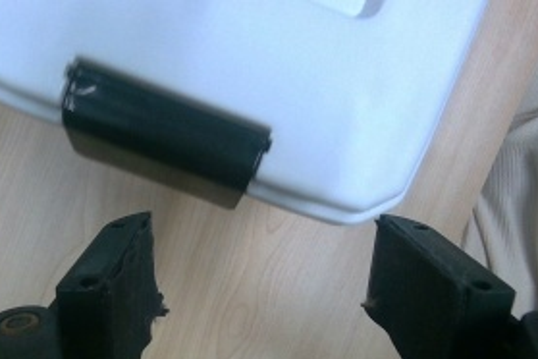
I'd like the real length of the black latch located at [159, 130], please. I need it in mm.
67 mm
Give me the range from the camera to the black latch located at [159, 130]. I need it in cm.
13.8 cm
